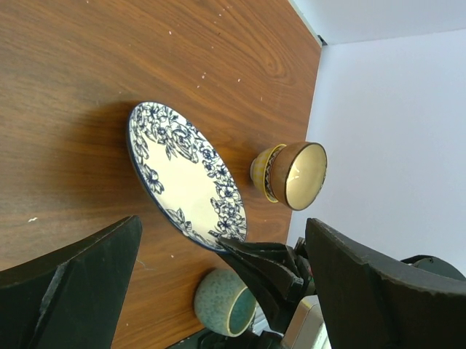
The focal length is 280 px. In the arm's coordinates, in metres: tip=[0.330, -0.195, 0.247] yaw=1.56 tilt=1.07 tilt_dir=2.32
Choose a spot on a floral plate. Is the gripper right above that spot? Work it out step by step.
Floral plate: pixel (182, 171)
Spot straight below the gripper: (41, 172)
Gap right in the picture ≈ 0.146 m
Gap up in the picture ≈ -0.013 m
Picture right, in the arm's axes = (cos(yaw), sin(yaw)) = (cos(1.56), sin(1.56)) = (0.011, 1.000)
Picture up, in the arm's axes = (-sin(yaw), cos(yaw)) = (-1.000, 0.011)
Move = gap right × picture right + gap up × picture up = 0.146 × (0.011, 1.000) + (-0.013) × (-1.000, 0.011) = (0.015, 0.146) m
Goal = tip + move = (0.330, -0.195) + (0.015, 0.146) = (0.345, -0.049) m
Length of the move = √(0.015² + 0.146²) = 0.147 m
Lined up (within 0.02 m)? 0.147 ≥ 0.02, so no
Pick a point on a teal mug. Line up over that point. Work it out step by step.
Teal mug: pixel (226, 303)
Spot straight below the gripper: (41, 172)
Gap right in the picture ≈ 0.215 m
Gap up in the picture ≈ -0.240 m
Picture right, in the arm's axes = (cos(yaw), sin(yaw)) = (cos(1.56), sin(1.56)) = (0.011, 1.000)
Picture up, in the arm's axes = (-sin(yaw), cos(yaw)) = (-1.000, 0.011)
Move = gap right × picture right + gap up × picture up = 0.215 × (0.011, 1.000) + (-0.240) × (-1.000, 0.011) = (0.242, 0.212) m
Goal = tip + move = (0.330, -0.195) + (0.242, 0.212) = (0.572, 0.017) m
Length of the move = √(0.242² + 0.212²) = 0.322 m
Lined up already (within 0.02 m)? 0.322 ≥ 0.02, so no
